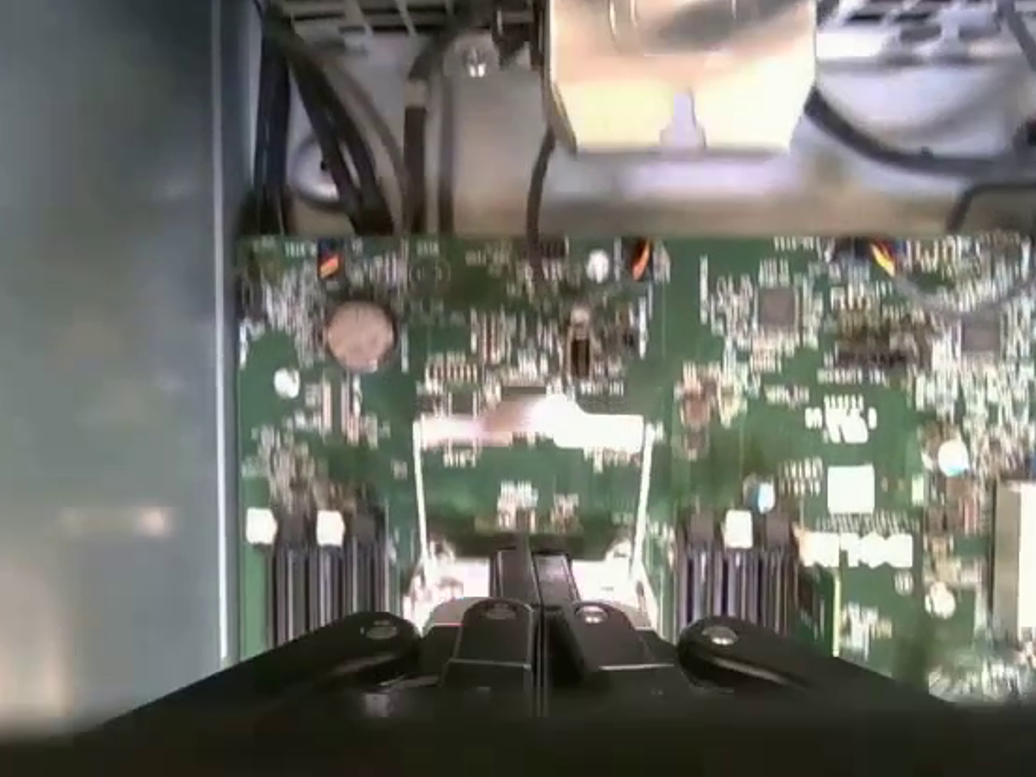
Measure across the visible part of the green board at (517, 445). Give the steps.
True size ≈ 23.4 cm
Endpoints: (238, 430), (1025, 474)
Size in the image = √((1025 − 238)² + (474 − 430)²) = 788 px
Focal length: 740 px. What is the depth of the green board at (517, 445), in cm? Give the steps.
Depth = focal length × true size ÷ size in the image = 740 × 23.4 ÷ 788 = 22.0 cm
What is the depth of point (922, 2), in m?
0.201
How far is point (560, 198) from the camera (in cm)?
23.4
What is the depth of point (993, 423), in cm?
21.4
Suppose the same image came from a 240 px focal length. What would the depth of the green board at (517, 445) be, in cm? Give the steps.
Depth = focal length × true size ÷ size in the image = 240 × 23.4 ÷ 788 = 7.1 cm
